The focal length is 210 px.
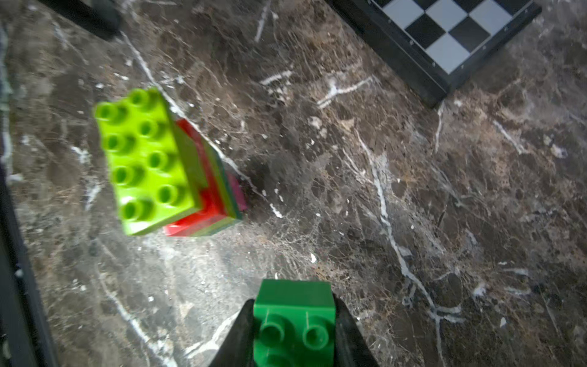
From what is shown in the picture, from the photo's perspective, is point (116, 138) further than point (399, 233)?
No

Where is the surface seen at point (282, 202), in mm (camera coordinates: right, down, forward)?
(-12, 19, 217)

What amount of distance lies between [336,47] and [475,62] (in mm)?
142

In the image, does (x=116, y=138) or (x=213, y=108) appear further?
(x=213, y=108)

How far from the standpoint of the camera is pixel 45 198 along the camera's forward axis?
0.224m

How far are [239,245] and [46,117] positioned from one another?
273 mm

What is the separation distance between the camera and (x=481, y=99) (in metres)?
0.236

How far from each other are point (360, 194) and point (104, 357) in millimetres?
290

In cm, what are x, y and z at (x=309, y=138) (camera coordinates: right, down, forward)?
(1.8, -4.6, 23.1)

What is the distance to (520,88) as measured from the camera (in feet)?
0.780

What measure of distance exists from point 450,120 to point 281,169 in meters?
0.193

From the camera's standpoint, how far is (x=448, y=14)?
225 millimetres

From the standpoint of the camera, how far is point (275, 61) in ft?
0.826

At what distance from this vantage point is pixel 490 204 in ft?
0.698

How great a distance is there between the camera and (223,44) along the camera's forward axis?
25.9cm

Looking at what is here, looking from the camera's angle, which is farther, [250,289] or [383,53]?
[383,53]

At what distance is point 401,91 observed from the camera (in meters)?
0.240

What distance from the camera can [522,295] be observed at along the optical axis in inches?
7.68

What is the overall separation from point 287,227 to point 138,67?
0.841 feet

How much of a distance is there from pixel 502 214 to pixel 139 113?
313 mm

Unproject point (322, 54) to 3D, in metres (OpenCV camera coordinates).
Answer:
(0.035, -0.144, 0.253)
